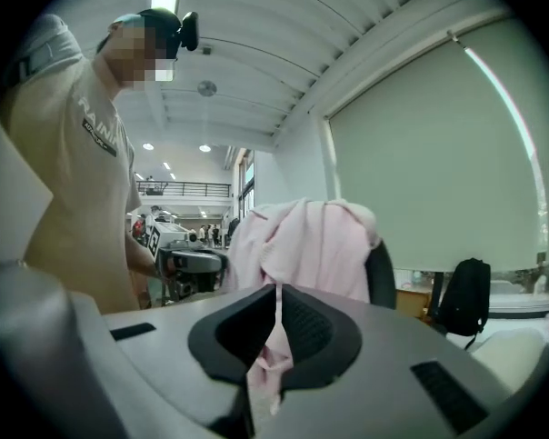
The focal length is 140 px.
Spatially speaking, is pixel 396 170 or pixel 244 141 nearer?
pixel 396 170

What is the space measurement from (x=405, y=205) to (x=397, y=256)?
0.447 m

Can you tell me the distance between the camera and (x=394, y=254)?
3.164 feet

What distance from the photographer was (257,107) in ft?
5.508

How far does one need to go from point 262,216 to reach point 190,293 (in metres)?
0.196

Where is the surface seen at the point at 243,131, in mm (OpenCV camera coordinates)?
(-566, -1564, 2148)

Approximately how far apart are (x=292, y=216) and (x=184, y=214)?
5749 mm

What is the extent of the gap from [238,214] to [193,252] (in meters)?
4.883

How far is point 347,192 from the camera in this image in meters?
1.366

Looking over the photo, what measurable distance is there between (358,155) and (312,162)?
0.551 metres

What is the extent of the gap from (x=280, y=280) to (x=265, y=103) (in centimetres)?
226.6

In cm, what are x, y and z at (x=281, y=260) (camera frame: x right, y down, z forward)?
(0.8, 4.7, 15.3)

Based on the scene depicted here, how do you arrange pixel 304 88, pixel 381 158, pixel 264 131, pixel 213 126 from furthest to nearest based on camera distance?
pixel 264 131 → pixel 213 126 → pixel 304 88 → pixel 381 158

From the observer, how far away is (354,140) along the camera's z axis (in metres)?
1.224

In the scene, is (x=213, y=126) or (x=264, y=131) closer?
(x=213, y=126)

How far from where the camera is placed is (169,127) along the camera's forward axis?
5.333 feet

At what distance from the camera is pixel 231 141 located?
2071mm

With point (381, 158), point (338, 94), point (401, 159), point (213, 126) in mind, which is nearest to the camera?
point (401, 159)

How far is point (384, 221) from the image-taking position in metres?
1.037

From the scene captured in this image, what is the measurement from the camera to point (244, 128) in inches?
83.97

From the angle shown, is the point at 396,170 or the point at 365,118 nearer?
the point at 396,170

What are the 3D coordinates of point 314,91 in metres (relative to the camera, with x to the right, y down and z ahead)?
(0.490, -1.613, 1.294)

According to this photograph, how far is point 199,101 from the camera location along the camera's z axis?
4.591 ft
